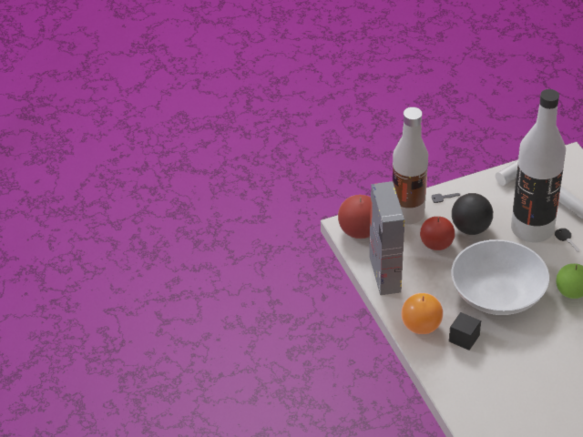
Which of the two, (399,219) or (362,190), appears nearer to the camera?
(399,219)

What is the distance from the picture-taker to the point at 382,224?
2504 millimetres

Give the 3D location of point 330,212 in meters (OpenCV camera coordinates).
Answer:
(0.090, -0.014, 3.627)

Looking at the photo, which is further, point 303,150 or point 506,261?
point 303,150

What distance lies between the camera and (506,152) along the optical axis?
376.4 centimetres

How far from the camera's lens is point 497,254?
8.691ft

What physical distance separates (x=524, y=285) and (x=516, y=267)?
3.7 centimetres

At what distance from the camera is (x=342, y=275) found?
137.18 inches

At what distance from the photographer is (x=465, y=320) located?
2.53 m

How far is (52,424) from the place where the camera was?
3.20m

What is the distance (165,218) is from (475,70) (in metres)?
0.92

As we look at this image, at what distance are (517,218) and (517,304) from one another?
0.558 feet

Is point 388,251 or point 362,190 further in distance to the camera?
point 362,190

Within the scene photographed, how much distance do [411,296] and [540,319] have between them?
221 millimetres

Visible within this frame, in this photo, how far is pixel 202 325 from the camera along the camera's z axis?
11.108 feet

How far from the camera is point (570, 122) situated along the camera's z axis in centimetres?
383.8

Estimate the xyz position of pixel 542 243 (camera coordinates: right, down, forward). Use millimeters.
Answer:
(433, 43, 2699)
